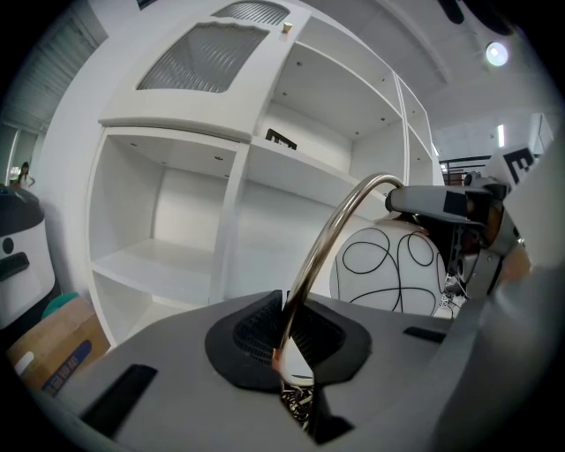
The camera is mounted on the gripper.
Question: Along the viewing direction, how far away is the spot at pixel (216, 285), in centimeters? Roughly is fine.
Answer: 18 centimeters.

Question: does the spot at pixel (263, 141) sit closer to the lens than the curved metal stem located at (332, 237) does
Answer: No

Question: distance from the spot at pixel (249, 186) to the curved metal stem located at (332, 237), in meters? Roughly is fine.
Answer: My estimate is 0.37 meters.

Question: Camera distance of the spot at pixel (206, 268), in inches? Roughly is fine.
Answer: 15 inches from the camera.

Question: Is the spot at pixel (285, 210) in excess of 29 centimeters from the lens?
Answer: Yes

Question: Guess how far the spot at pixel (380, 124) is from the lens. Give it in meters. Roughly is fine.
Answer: Close to 0.34 meters.

